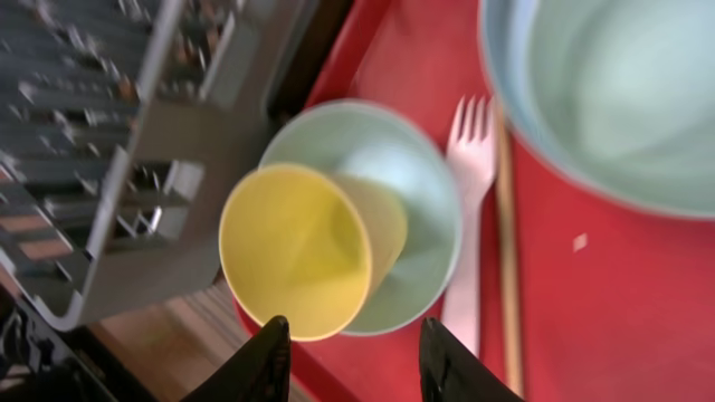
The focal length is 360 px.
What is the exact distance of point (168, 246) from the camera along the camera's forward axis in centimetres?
23.5

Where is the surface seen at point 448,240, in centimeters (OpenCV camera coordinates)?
(5.4, 2.4, 20.9)

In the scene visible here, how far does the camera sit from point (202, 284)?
291 millimetres

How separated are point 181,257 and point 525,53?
0.813 ft

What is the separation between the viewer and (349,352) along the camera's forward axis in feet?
0.81

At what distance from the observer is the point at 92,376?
353mm

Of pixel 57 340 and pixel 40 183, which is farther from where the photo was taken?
pixel 57 340

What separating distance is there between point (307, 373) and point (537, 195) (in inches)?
7.56

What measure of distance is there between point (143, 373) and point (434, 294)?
0.32 metres

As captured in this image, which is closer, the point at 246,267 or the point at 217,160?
the point at 246,267

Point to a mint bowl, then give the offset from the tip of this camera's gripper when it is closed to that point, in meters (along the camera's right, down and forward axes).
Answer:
(419, 225), offset (0.039, -0.020, 0.124)

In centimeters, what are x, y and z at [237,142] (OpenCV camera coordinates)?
(-7.2, -3.5, 22.4)

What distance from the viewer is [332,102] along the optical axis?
0.24 metres

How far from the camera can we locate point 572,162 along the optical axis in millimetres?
179

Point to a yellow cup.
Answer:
[296, 248]

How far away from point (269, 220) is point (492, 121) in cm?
13.0

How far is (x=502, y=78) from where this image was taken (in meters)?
0.19

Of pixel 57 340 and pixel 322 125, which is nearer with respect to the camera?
pixel 322 125

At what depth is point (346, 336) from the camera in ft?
0.81
